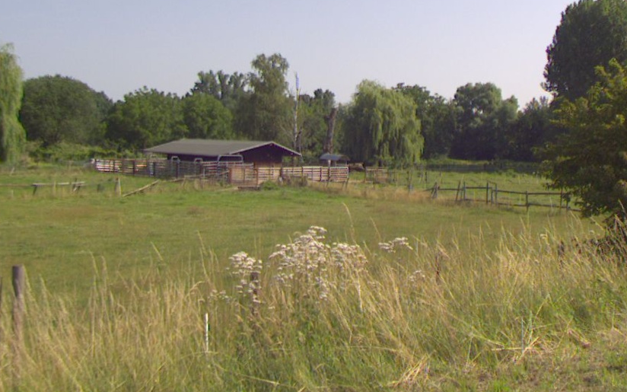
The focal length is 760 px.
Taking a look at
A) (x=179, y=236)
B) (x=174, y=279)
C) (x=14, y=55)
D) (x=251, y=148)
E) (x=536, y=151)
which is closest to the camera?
(x=536, y=151)

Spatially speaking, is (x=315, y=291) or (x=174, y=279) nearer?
(x=315, y=291)

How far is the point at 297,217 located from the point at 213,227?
6610 millimetres

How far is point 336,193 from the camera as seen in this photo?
56.9m

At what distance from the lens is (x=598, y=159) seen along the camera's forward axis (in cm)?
1358

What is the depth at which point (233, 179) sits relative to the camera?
69.1 m

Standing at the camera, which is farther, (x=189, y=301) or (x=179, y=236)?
(x=179, y=236)

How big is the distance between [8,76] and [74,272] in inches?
1756

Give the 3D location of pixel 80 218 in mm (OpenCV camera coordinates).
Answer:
(-10449, 980, 34058)

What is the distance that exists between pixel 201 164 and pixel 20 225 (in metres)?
34.5

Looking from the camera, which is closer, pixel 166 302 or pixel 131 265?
pixel 166 302

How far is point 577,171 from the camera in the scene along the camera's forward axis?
46.1 ft

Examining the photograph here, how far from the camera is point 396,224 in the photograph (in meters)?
32.7

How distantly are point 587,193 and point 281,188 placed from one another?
49.7 meters

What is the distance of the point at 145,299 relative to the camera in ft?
49.7

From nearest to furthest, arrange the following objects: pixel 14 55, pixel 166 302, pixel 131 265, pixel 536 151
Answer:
pixel 536 151
pixel 166 302
pixel 131 265
pixel 14 55

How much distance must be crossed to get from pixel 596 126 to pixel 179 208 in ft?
109

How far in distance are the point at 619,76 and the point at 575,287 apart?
22.2 feet

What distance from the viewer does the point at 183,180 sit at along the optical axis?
59115 mm

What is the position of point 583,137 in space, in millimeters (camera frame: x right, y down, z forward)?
(4977, -1042, 13844)

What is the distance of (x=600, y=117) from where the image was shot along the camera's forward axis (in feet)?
42.9

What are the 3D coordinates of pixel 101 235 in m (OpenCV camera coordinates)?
(-7.73, 1.36, 27.74)

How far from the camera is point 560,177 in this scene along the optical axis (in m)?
13.6
